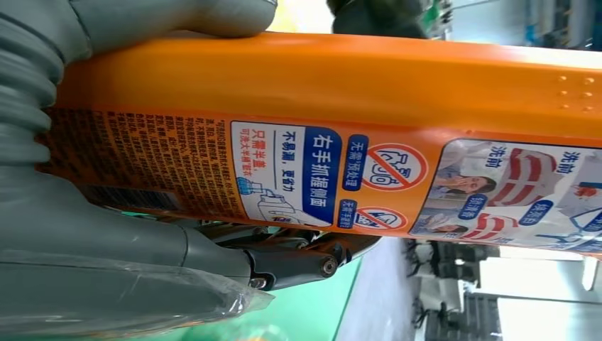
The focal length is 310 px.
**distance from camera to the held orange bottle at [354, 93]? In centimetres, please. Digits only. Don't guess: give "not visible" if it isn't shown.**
8.2

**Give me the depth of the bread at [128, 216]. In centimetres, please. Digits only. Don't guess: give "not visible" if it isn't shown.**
not visible

